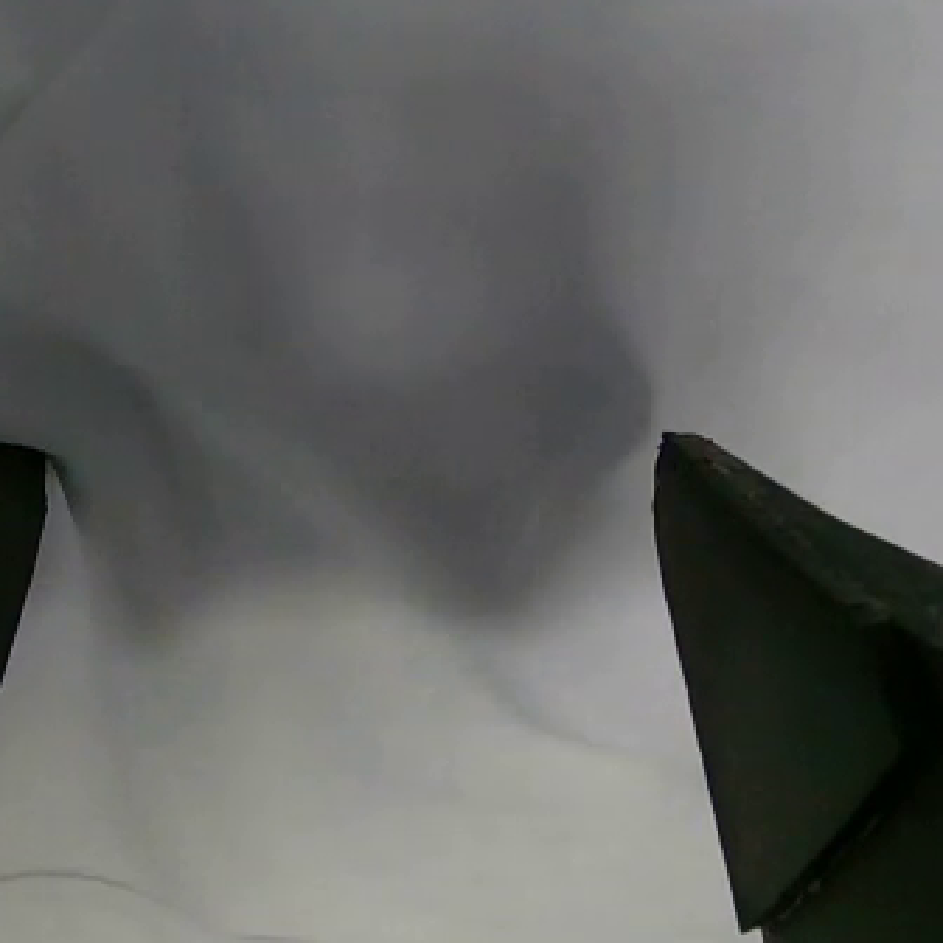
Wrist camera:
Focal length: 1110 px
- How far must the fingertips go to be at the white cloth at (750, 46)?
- 7.2 centimetres
